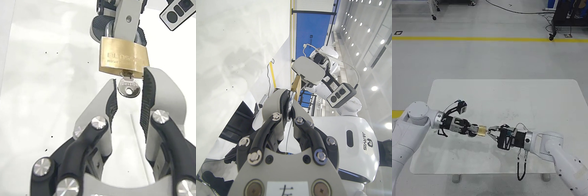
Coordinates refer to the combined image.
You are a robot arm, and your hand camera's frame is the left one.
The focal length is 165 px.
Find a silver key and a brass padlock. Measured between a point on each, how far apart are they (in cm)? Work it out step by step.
Silver key: at (128, 87), depth ≈ 14.6 cm
Brass padlock: at (123, 60), depth ≈ 14.6 cm
Difference in the image plane ≈ 2.5 cm
Depth difference = 14.6 - 14.6 = 0.0 cm
Total distance = sqrt(difference in the image plane^2 + depth difference^2) = sqrt(2.5^2 + 0.0^2) = 2.5 cm
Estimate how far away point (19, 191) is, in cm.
20.9
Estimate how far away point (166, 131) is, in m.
0.081
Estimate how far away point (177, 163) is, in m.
0.065
